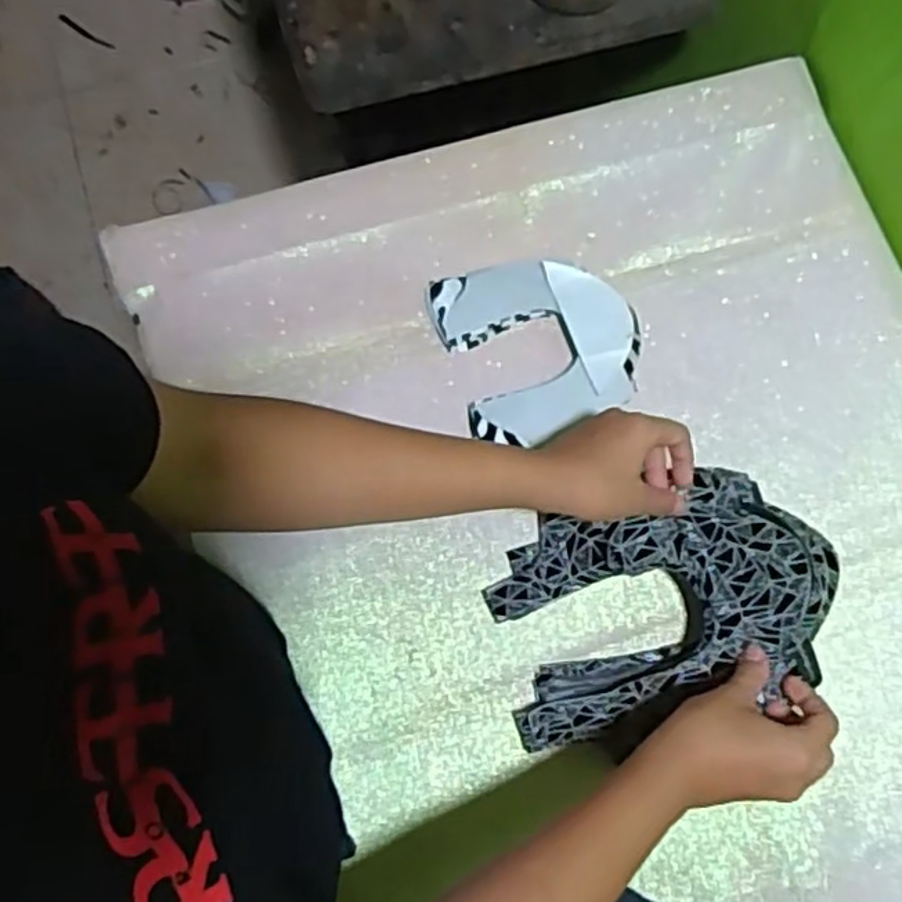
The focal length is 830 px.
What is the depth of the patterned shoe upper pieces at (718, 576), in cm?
57.7
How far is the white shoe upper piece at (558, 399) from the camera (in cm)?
64.8
